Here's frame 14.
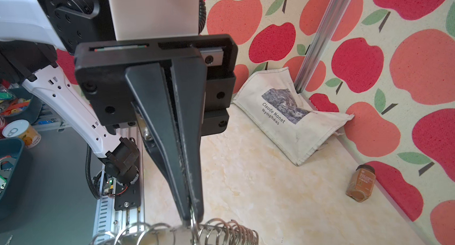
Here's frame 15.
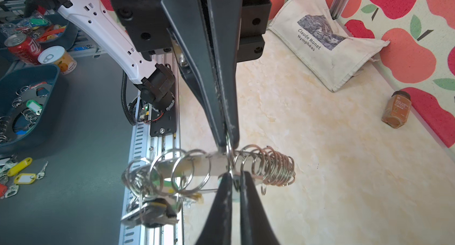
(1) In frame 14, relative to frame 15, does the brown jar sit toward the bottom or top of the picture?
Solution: bottom
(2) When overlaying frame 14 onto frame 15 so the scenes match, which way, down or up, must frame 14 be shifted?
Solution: up
